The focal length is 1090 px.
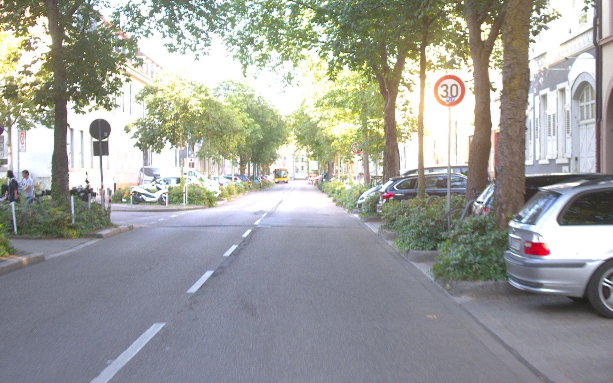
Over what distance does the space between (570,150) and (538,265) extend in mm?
25863

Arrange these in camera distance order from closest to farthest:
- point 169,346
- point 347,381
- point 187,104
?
point 347,381 → point 169,346 → point 187,104

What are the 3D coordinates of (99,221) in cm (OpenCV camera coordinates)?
(-522, 86, 2791)

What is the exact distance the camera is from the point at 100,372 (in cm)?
854

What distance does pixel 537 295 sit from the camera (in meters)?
11.3

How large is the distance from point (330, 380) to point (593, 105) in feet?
88.9

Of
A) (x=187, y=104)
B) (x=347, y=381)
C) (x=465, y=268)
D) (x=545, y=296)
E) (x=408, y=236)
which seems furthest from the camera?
(x=187, y=104)

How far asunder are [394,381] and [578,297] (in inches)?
135

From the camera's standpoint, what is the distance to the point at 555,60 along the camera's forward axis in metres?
38.0

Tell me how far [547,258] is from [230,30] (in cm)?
2064

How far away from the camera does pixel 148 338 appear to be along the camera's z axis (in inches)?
409

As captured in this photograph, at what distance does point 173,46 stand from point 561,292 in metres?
19.9

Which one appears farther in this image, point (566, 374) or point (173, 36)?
point (173, 36)

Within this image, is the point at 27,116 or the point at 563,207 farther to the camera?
the point at 27,116

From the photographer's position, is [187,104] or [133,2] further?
[187,104]

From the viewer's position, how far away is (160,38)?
30.4 meters

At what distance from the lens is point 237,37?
31.6 m

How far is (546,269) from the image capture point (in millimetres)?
11106

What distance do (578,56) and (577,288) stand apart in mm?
24952

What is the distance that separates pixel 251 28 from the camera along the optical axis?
34827mm

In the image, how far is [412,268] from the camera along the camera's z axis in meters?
18.6

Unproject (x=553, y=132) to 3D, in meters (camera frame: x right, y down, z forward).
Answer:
(8.87, -1.96, 38.92)

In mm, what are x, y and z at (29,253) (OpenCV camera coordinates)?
(-5138, 1221, 20413)
